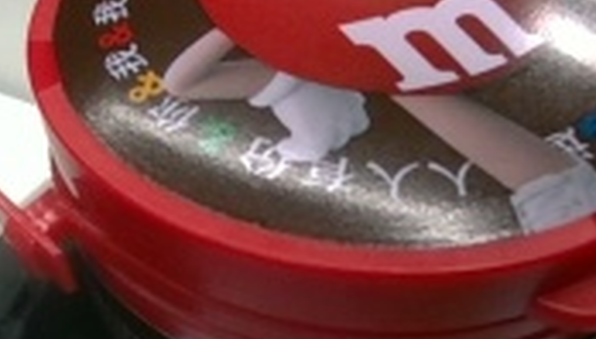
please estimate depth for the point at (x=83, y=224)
Approximately 7.1 cm.

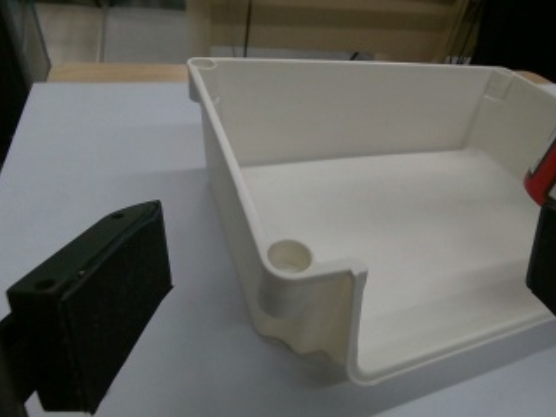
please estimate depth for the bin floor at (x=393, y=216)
Approximately 28.3 cm.

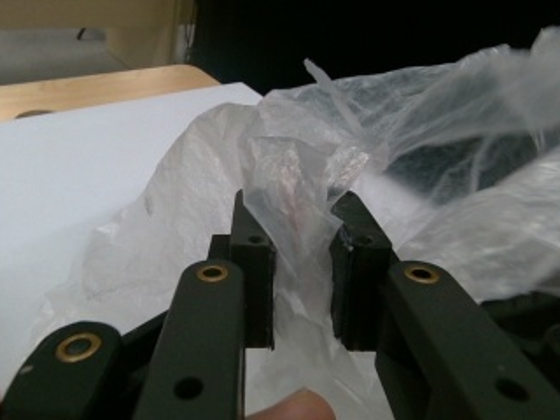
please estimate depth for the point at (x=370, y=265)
Approximately 8.0 cm.

